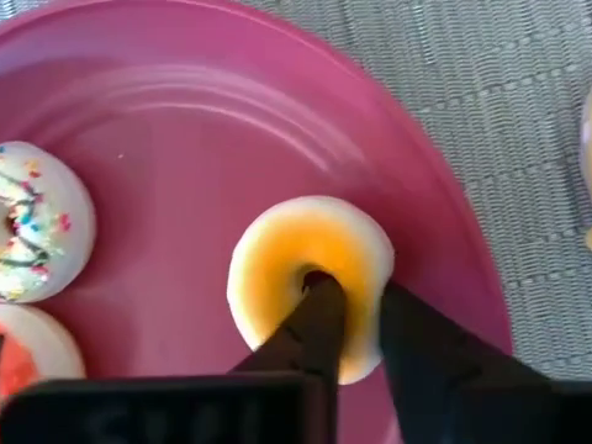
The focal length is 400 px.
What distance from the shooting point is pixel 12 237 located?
131 mm

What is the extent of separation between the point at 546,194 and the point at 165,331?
0.131 m

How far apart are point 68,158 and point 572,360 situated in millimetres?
178

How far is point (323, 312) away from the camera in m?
0.082

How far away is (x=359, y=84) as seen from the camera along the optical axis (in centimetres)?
10.3

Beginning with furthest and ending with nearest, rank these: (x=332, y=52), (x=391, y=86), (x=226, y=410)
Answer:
(x=391, y=86)
(x=332, y=52)
(x=226, y=410)

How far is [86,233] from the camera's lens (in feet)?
0.435

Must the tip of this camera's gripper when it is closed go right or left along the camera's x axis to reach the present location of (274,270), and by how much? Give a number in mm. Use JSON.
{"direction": "left", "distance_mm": 24}

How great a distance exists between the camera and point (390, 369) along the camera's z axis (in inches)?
3.57

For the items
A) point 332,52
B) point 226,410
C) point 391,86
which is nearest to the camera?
point 226,410

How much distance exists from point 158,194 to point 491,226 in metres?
0.110

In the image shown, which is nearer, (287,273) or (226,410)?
(226,410)

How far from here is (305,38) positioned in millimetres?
102

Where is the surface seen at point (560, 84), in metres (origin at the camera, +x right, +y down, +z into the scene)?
(0.079, -0.041, 0.113)

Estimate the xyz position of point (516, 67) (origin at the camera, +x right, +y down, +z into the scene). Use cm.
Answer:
(6.7, -4.7, 11.6)

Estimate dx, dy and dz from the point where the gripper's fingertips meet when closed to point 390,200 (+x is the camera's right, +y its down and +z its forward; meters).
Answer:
(0.008, -0.027, 0.004)

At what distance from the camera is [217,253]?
136 mm

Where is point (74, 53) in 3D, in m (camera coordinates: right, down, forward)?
(-0.066, -0.051, 0.126)

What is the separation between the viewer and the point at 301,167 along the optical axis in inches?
5.04

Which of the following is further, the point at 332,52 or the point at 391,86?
the point at 391,86

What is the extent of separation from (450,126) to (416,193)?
30 millimetres

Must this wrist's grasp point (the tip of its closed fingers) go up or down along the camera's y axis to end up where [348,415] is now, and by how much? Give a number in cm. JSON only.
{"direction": "down", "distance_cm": 4.0}

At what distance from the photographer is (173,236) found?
14.0cm

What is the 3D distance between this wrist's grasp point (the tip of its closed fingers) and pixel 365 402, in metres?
0.039
